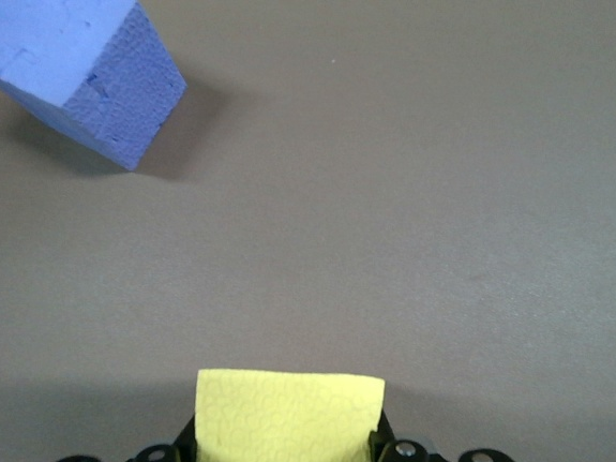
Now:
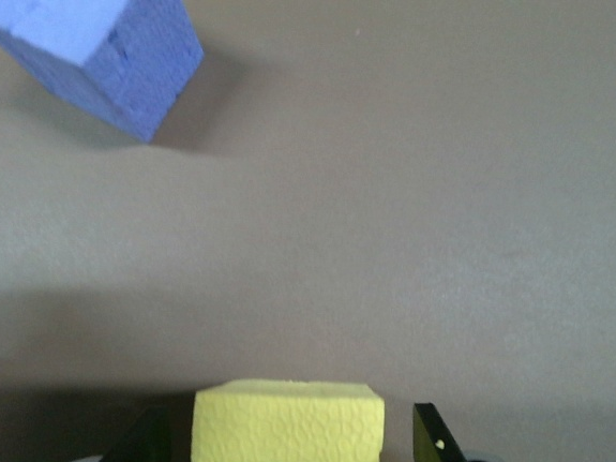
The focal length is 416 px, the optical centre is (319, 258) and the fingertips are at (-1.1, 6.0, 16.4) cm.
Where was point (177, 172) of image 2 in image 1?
[159, 198]
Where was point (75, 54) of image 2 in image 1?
[56, 96]
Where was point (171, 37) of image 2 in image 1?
[152, 73]
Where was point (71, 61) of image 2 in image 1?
[52, 103]
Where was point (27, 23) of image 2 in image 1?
[14, 67]
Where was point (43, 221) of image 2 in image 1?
[35, 244]
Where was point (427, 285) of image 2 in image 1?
[395, 307]
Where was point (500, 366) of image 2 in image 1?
[464, 387]
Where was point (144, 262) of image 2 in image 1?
[127, 283]
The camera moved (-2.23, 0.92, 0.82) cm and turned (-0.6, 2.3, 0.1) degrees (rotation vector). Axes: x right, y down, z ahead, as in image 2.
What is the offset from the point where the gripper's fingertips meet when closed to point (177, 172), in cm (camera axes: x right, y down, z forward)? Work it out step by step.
Same point in image 1: (159, 198)
Lens distortion: small
Without the rotation = (159, 198) rotated by (0.6, -2.3, -0.1) degrees = (139, 193)
Shift in x = 139 - 177 = -38 px
Pixels from centre = 139 - 319 = -180 px
Depth = (focal length · move right - pixels from centre · move ahead) / shift = (416 · (-2.23) - (-180) · 0.82) / (-38) = (-927.68 - (-147.6)) / (-38) = -780.08 / (-38) = 20.5 cm
Right of the camera = (x - centre x) · depth / focal length = (177 - 319) · 20.5 / 416 = -7.0 cm
Down from the camera = (y - centre y) · depth / focal length = (172 - 258) · 20.5 / 416 = -4.2 cm
Offset = (right, down, depth) - fingertips = (-7.0, -4.2, 20.5) - (-1.1, 6.0, 16.4) = (-5.9, -10.2, 4.1) cm
Between the fingers? no
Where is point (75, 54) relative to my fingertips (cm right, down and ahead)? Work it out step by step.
Same point in image 1: (56, 96)
Lens distortion: small
Without the rotation = (56, 96) rotated by (0.6, -2.3, -0.1) degrees = (31, 87)
Shift in x = 31 - 75 = -44 px
Pixels from centre = 31 - 319 = -288 px
Depth = (focal length · move right - pixels from centre · move ahead) / shift = (416 · (-2.23) - (-288) · 0.82) / (-44) = (-927.68 - (-236.16)) / (-44) = -691.52 / (-44) = 15.7 cm
Right of the camera = (x - centre x) · depth / focal length = (75 - 319) · 15.7 / 416 = -9.2 cm
Down from the camera = (y - centre y) · depth / focal length = (54 - 258) · 15.7 / 416 = -7.7 cm
Offset = (right, down, depth) - fingertips = (-9.2, -7.7, 15.7) - (-1.1, 6.0, 16.4) = (-8.1, -13.7, -0.7) cm
Between the fingers? no
